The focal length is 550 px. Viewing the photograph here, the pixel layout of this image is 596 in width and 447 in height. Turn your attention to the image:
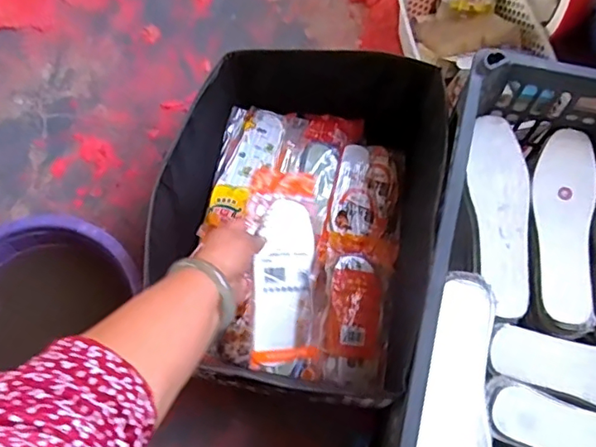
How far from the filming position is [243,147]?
804mm

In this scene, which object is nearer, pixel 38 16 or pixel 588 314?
pixel 588 314

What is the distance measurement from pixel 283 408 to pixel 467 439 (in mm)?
286

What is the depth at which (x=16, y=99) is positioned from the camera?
0.914 meters

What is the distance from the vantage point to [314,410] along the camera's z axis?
0.723 m

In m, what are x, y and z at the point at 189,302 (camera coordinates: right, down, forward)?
(-0.092, 0.067, 0.464)

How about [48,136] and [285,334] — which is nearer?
[285,334]

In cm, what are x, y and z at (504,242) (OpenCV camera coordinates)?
(23.8, 2.1, 63.1)

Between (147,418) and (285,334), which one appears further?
(285,334)

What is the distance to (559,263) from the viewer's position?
621mm

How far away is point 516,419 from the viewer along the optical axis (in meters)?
0.563

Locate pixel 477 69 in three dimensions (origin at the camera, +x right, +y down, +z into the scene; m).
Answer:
(0.189, -0.162, 0.578)

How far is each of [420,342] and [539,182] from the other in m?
0.287

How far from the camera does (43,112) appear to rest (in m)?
0.920

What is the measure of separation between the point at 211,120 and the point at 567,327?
0.513m

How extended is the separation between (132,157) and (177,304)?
47.0cm

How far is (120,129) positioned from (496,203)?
59.2cm

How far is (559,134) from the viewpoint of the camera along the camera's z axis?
659 millimetres

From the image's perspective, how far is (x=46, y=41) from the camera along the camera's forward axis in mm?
965

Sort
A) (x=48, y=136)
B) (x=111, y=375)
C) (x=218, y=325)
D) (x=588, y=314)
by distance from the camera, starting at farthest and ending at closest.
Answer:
(x=48, y=136) > (x=588, y=314) > (x=218, y=325) > (x=111, y=375)

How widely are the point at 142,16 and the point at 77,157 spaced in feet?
0.977

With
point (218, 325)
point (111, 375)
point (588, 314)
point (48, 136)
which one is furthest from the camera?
point (48, 136)

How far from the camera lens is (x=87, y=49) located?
3.131 ft
